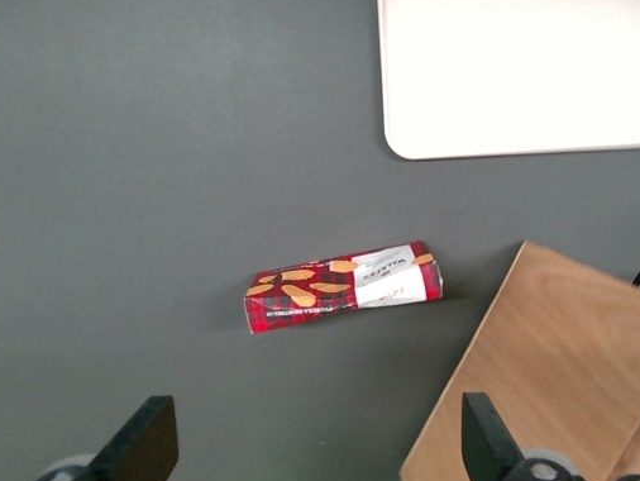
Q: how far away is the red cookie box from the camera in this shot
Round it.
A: 21 in
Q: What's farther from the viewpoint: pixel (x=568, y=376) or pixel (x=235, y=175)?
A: Pixel (x=235, y=175)
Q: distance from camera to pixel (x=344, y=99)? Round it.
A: 23 in
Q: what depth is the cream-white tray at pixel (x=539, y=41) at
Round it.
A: 22 in
